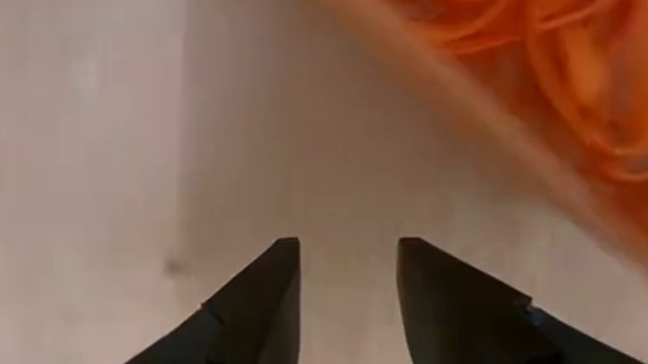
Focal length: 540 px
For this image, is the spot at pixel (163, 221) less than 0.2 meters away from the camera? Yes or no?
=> Yes.
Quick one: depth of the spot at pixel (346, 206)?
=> Roughly 13.1 centimeters.
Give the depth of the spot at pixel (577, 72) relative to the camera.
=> Roughly 12.2 centimeters.
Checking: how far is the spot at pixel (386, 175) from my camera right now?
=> Roughly 13.1 centimeters.
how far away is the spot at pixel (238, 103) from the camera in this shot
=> Roughly 12.6 centimeters.
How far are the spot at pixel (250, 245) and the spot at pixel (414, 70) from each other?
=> Roughly 5.7 centimeters.
